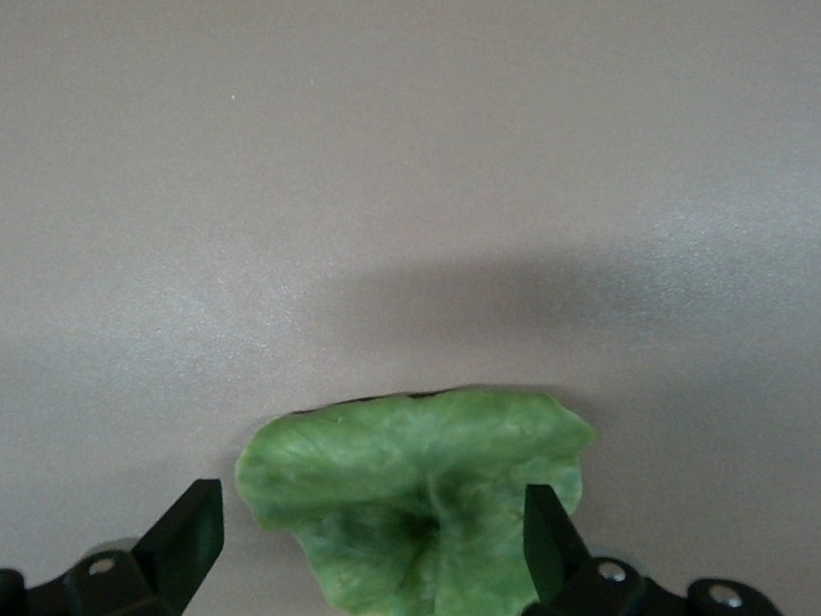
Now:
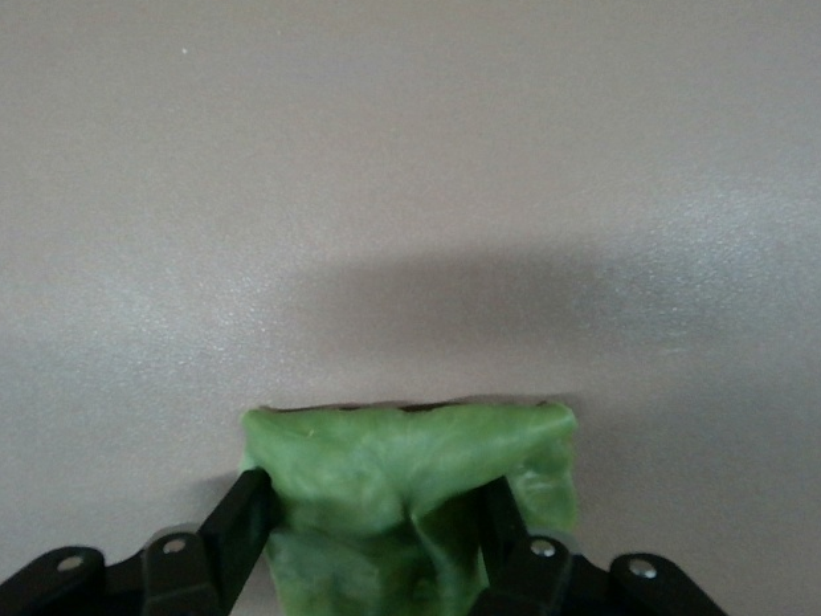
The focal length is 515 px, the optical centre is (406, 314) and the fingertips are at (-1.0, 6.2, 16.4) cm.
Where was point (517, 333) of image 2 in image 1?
[510, 332]
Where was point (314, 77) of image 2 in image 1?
[341, 119]
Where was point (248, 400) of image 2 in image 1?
[286, 388]
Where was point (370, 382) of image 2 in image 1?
[387, 373]
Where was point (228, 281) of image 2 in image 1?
[269, 289]
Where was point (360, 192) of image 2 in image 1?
[380, 215]
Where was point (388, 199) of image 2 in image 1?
[403, 220]
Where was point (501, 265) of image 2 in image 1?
[497, 276]
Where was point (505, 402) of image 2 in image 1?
[502, 390]
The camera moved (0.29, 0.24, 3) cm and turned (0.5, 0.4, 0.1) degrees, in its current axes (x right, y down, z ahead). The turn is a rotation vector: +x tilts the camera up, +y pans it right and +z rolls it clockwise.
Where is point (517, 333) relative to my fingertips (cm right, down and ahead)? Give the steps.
In image 1: (510, 332)
Lens distortion: small, but the shift is too small to rely on once the turn is undone
Depth by eye ≈ 15.2 cm
Right of the camera = (x − centre x) × depth / focal length = (517 − 406) × 15.2 / 515 = 3.3 cm
Down from the camera = (y − centre y) × depth / focal length = (333 − 314) × 15.2 / 515 = 0.6 cm
Offset = (right, down, depth) − fingertips = (3.3, 0.6, 15.2) − (-1.0, 6.2, 16.4) = (4.3, -5.6, -1.2) cm
Would the fingertips close on that exact spot? no
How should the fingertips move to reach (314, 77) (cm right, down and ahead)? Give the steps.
In image 1: (341, 119)
Lens distortion: small
Corrected for the turn = (341, 119) rotated by (-0.5, -0.4, -0.1) degrees = (337, 124)
Shift in y = 124 − 77 = 47 px
Pixels from centre = 124 − 314 = -190 px
Depth = (focal length × move down − pixels from centre × move ahead) / shift = (515 × 0.24 − (-190) × 3) / 47 = (123.6 − (-570)) / 47 = 693.6 / 47 = 14.8 cm
Right of the camera = (x − centre x) × depth / focal length = (314 − 406) × 14.8 / 515 = -2.6 cm
Down from the camera = (y − centre y) × depth / focal length = (77 − 314) × 14.8 / 515 = -6.8 cm
Offset = (right, down, depth) − fingertips = (-2.6, -6.8, 14.8) − (-1.0, 6.2, 16.4) = (-1.6, -13.0, -1.6) cm
Would the fingertips close on that exact spot? no
